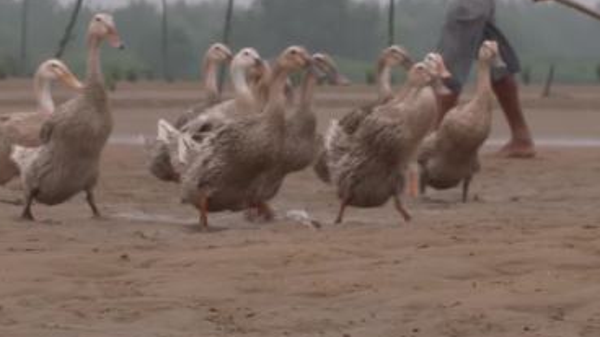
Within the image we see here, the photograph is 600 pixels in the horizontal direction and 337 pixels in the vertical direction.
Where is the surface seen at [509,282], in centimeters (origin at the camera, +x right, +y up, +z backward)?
(84, -46, -982)

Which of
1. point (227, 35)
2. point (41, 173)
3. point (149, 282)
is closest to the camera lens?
point (149, 282)

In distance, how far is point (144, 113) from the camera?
32.1 m

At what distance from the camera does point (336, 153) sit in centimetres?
1422

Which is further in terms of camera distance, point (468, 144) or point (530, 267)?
point (468, 144)

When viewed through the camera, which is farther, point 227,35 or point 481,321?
point 227,35

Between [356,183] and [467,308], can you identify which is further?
[356,183]

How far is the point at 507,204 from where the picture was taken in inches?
601

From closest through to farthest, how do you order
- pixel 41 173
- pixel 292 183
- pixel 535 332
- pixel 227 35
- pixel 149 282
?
pixel 535 332 < pixel 149 282 < pixel 41 173 < pixel 292 183 < pixel 227 35

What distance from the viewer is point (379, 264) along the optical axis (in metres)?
10.4

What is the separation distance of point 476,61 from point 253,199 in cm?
420

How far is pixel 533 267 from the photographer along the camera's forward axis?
10296mm

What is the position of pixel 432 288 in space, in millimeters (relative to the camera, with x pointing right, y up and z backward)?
(528, -480, -9759)

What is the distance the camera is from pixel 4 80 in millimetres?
49887

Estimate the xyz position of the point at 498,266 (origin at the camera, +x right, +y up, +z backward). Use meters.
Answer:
(0.84, -0.41, -10.39)

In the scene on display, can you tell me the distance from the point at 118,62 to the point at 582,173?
59.0m

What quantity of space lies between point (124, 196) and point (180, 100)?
20.7 metres

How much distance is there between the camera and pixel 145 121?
29.3 meters

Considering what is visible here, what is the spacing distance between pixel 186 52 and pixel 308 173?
60.2 m

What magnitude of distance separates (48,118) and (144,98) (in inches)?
937

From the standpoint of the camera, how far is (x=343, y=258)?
35.4 feet

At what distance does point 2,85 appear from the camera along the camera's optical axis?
45568 millimetres

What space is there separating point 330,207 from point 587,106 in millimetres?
20492
